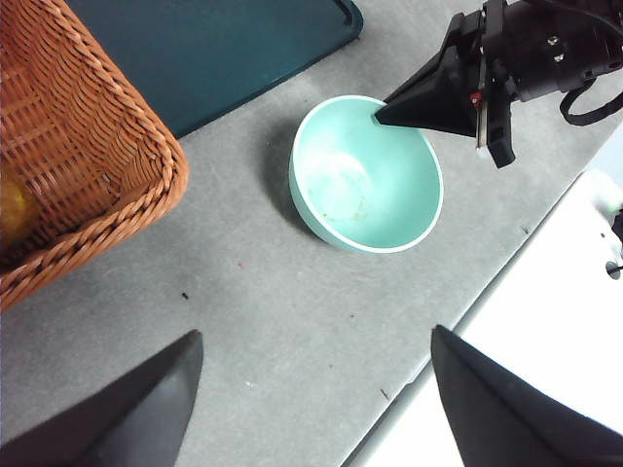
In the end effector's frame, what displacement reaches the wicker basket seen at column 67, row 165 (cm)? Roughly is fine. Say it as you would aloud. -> Left sixteen centimetres / up one centimetre / forward eighteen centimetres
